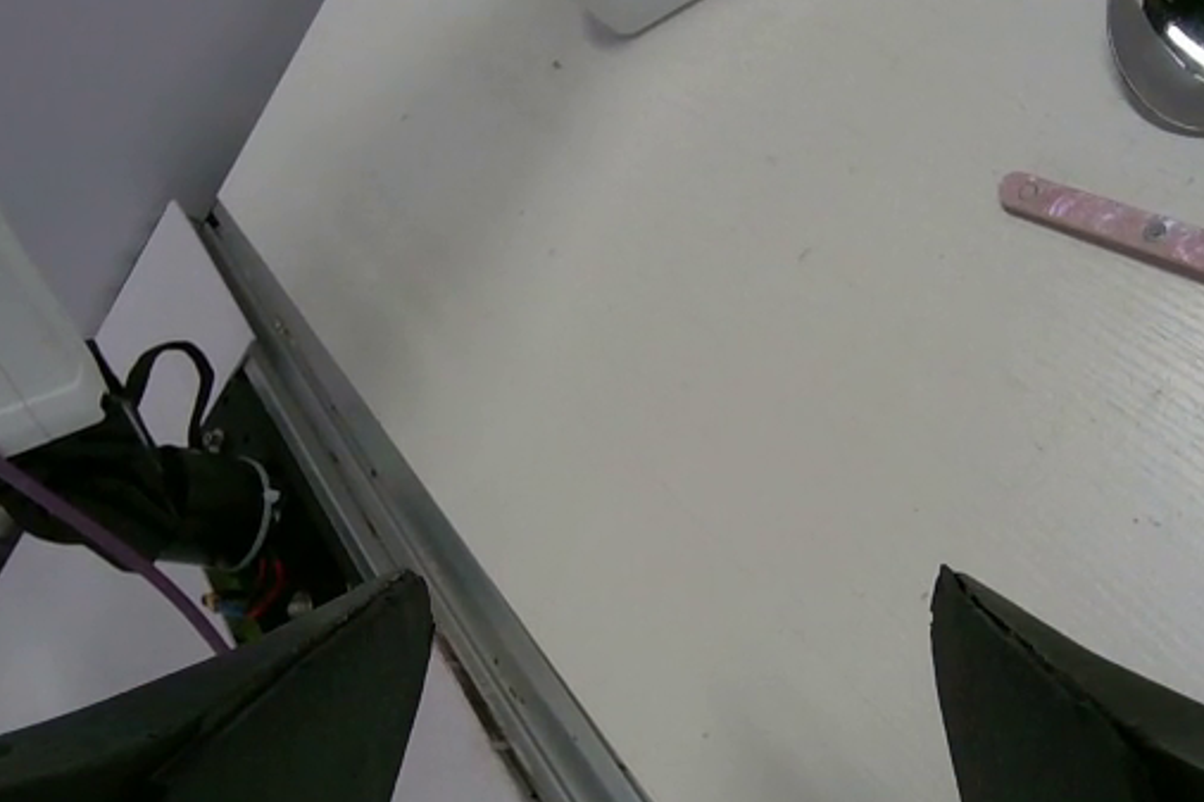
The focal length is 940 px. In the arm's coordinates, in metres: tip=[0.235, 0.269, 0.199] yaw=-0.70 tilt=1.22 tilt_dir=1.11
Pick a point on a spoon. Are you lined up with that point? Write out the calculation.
Spoon: at (1195, 34)
Going straight down, the gripper lands at: (1010, 665)
Error right in the image ≈ 0.079 m
Error up in the image ≈ 0.186 m
Image right, in the arm's axes = (cos(yaw), sin(yaw)) = (cos(-0.70), sin(-0.70)) = (0.765, -0.644)
Image up, in the arm's axes = (-sin(yaw), cos(yaw)) = (0.644, 0.765)
Move = error right × image right + error up × image up = 0.079 × (0.765, -0.644) + 0.186 × (0.644, 0.765) = (0.180, 0.091) m
Target = tip + move = (0.235, 0.269) + (0.180, 0.091) = (0.415, 0.360) m
Length of the move = √(0.180² + 0.091²) = 0.202 m
Lined up (within 0.02 m)? 0.202 ≥ 0.02, so no
